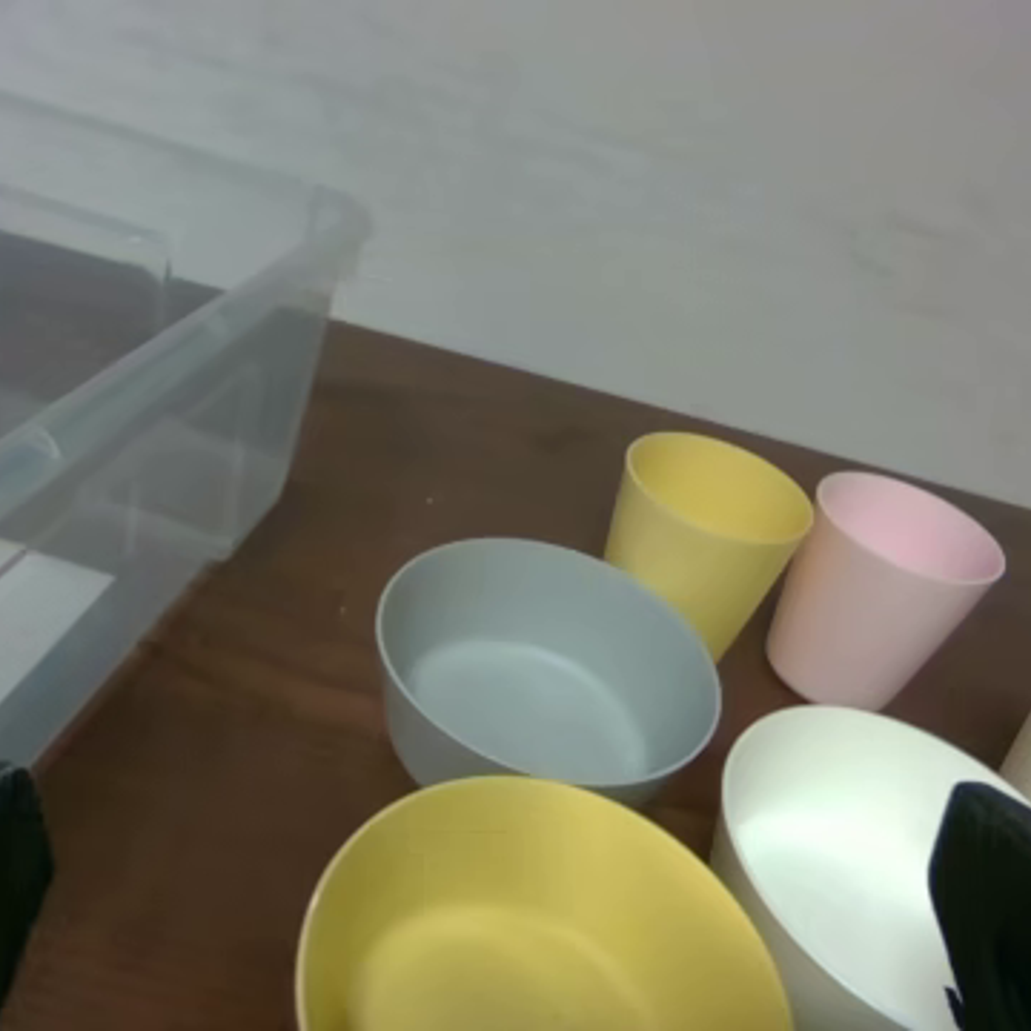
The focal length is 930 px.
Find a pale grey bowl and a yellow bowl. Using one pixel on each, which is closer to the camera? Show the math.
Pale grey bowl: at (551, 685), depth ~ 36.2 cm
Yellow bowl: at (519, 912), depth ~ 26.9 cm
Comparison: 26.9 < 36.2
Closer to the camera: yellow bowl
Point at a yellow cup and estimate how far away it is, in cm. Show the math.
Location: (703, 528)
Edge pixels: (626, 477), (773, 582)
Apparent span = sqrt((773 - 626)**2 + (582 - 477)**2) = 181 px
Physical span ~ 6.9 cm
Depth = focal length * physical span / apparent span = 930 * 6.9 / 181 = 35.5 cm
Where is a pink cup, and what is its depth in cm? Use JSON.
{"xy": [894, 568], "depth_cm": 34.1}
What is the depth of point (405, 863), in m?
0.251
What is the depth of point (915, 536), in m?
0.390
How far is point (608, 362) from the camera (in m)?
0.609
